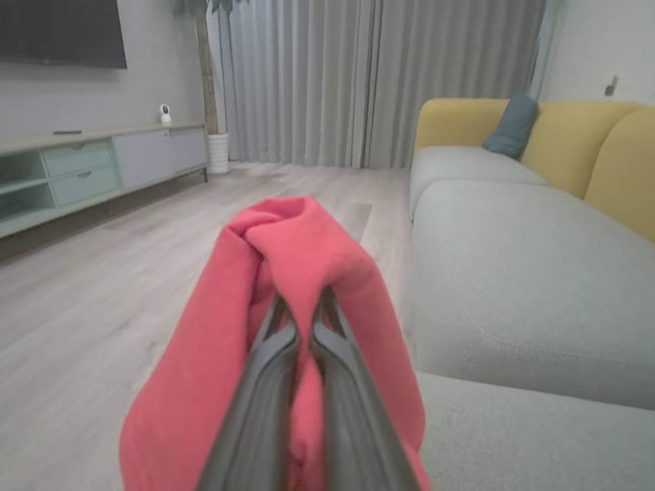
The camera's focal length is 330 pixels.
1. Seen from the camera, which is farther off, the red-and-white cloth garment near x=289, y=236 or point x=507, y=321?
Point x=507, y=321 is further away.
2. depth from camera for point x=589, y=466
Looks like 0.29 meters.
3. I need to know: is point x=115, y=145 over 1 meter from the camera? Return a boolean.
true
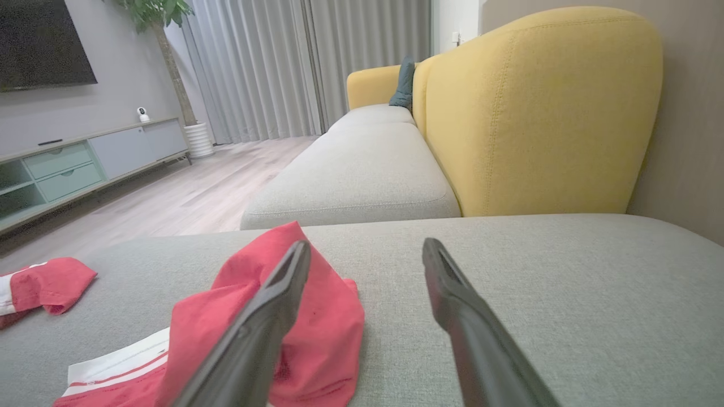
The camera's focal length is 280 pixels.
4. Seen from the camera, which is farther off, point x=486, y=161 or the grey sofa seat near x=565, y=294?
Point x=486, y=161 is further away.
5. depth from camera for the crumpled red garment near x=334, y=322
Looks like 0.22 meters.
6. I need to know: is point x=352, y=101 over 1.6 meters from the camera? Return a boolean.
true
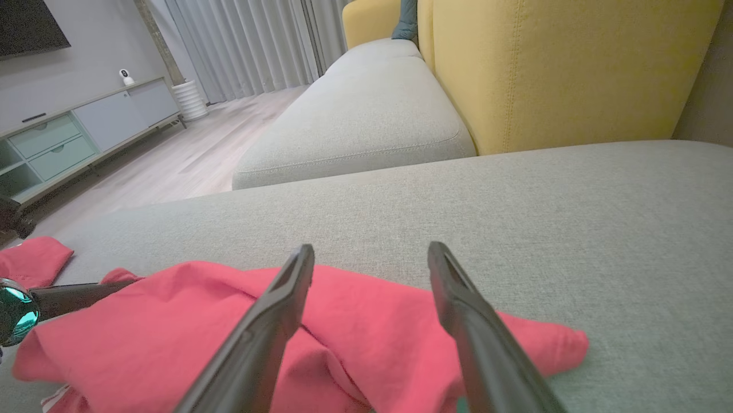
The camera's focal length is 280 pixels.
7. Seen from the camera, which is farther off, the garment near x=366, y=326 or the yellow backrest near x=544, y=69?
The yellow backrest is further away.
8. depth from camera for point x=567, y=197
Looks like 0.27 meters.
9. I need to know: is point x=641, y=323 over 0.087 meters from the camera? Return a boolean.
true
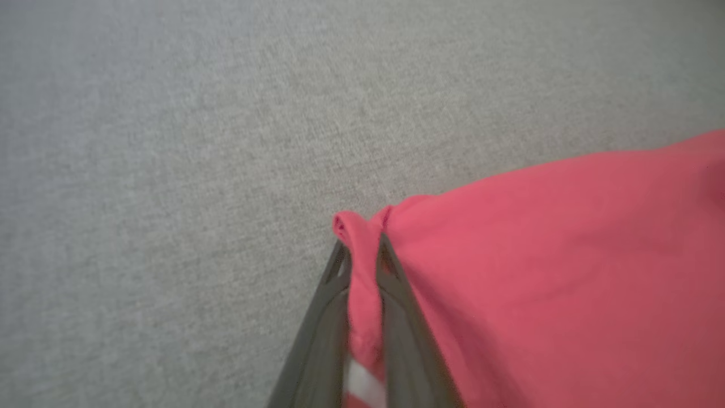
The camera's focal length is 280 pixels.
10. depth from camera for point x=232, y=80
Looks like 0.12 meters.
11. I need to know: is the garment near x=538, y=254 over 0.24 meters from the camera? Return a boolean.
false
